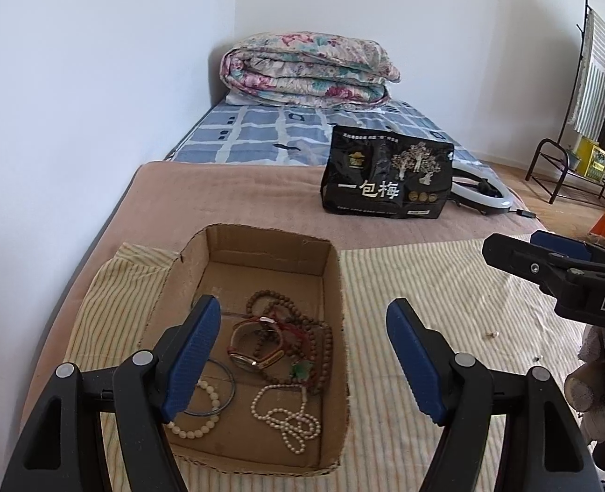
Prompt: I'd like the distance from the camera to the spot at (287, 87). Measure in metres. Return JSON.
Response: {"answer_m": 1.030}

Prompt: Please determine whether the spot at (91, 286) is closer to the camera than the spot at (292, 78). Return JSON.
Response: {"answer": true}

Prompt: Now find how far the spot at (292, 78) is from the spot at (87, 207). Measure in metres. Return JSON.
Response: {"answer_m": 0.945}

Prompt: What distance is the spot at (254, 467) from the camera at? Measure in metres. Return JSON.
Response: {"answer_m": 0.192}

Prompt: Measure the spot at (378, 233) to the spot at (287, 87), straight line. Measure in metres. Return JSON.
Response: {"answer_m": 0.849}

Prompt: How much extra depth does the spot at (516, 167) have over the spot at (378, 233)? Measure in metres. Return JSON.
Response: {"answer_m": 1.357}

